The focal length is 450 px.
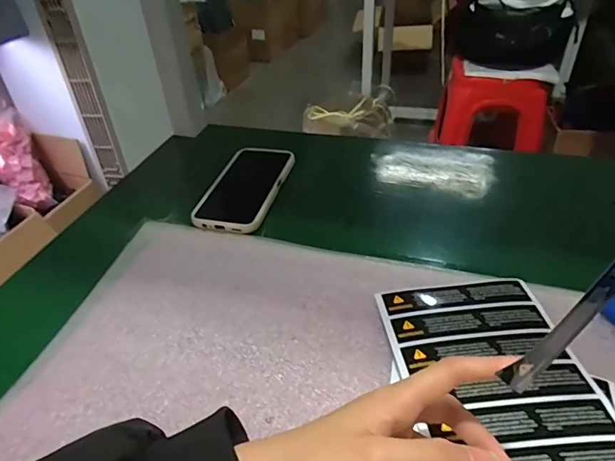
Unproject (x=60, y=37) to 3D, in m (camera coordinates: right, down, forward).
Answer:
(-0.795, -0.622, 1.394)

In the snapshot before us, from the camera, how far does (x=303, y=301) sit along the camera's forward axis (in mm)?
393

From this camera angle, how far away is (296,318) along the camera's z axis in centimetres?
38.3

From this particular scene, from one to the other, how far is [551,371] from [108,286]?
38.8 centimetres

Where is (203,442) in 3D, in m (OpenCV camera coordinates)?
(-0.058, 0.117, 0.245)

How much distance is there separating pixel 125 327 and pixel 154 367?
0.174ft

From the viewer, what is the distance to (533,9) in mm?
1374

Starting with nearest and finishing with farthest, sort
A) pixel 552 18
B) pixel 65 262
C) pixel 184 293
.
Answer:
1. pixel 184 293
2. pixel 65 262
3. pixel 552 18

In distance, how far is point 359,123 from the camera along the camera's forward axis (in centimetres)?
178.6

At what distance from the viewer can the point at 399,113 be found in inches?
82.17

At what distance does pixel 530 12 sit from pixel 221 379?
58.61 inches

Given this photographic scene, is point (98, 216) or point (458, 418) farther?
point (98, 216)

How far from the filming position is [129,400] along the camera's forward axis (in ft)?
1.085

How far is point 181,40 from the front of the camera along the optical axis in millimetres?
627

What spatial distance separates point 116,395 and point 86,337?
71mm

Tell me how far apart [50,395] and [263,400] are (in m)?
0.163

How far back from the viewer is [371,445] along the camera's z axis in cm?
21.1

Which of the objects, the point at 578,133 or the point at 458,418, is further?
the point at 578,133

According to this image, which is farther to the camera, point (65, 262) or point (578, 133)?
point (578, 133)

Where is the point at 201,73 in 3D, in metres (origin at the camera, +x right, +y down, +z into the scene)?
(-0.595, -0.880, 2.488)

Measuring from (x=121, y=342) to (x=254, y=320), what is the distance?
112mm

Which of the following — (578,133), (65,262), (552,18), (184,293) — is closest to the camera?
(184,293)

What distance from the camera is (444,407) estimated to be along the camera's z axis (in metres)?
0.266
